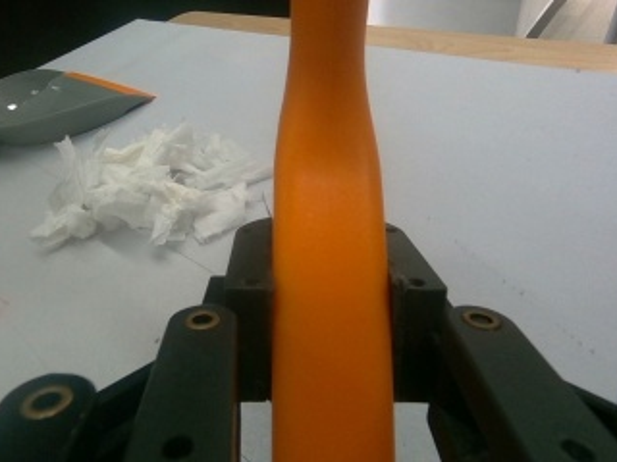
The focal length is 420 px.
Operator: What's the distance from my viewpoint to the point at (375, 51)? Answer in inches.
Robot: 16.6 inches
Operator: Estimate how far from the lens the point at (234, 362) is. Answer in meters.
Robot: 0.060 meters
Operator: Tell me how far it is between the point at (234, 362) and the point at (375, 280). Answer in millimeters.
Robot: 31 millimeters
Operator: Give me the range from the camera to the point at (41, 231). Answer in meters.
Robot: 0.271 meters
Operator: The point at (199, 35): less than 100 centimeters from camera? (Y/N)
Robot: Y
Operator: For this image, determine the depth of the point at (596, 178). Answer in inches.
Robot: 10.1 inches
